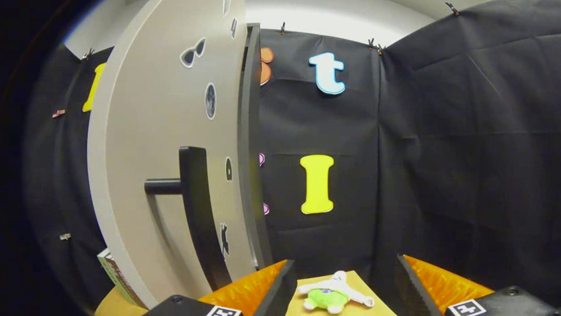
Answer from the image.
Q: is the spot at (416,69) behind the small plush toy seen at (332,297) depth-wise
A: yes
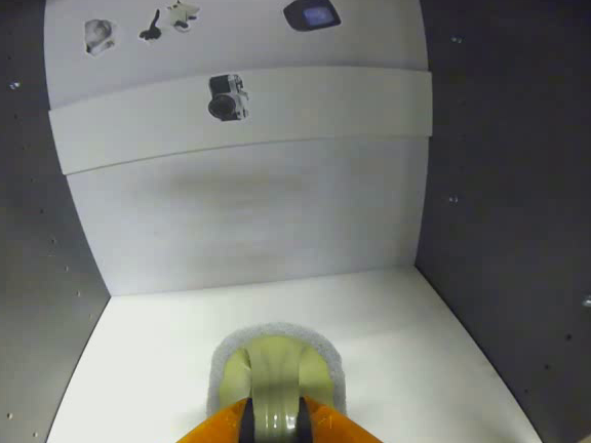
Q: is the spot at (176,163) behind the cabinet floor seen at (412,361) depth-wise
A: yes
